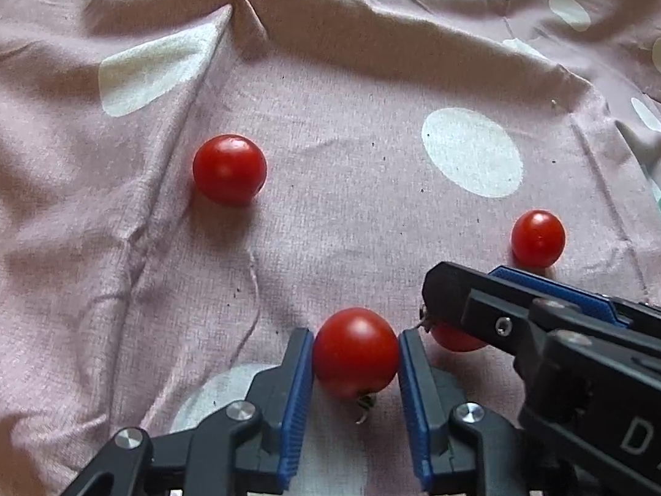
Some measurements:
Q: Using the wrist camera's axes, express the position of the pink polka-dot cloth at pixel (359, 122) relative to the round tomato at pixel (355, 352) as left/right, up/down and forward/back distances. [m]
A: right 0.001 metres; up 0.097 metres; forward 0.086 metres
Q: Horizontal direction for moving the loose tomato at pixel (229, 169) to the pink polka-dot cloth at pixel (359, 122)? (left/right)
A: right
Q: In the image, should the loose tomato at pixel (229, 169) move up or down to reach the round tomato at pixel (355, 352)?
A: down
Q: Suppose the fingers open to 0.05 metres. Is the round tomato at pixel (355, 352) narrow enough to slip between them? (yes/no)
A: yes
